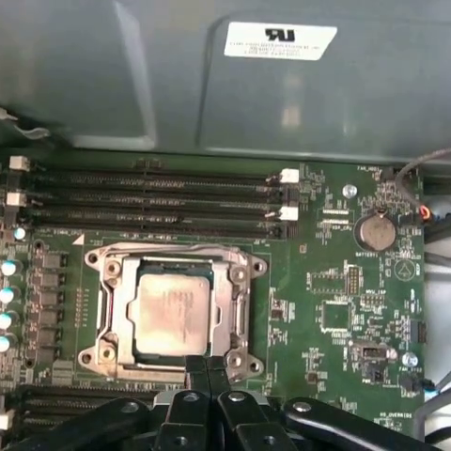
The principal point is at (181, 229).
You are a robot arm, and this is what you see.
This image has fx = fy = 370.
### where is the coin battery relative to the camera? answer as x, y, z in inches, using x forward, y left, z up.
(8.2, -4.2, 0.0)

